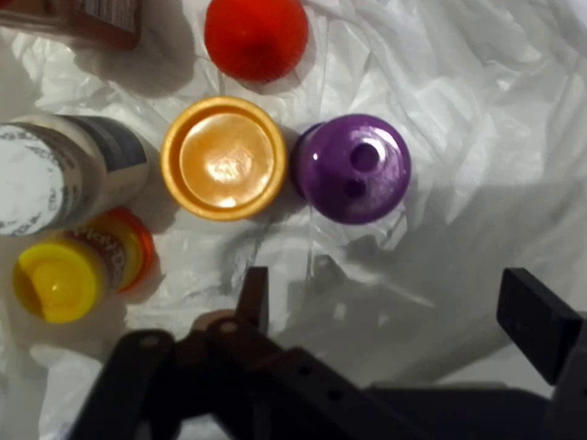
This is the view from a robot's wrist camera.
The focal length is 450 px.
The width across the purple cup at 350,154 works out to 4.7 cm.
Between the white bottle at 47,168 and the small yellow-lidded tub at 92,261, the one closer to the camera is the white bottle.
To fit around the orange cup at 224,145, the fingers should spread 5.0 cm.
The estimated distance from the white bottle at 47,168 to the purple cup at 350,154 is 10.8 cm.
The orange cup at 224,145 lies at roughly 17.9 cm from the camera.
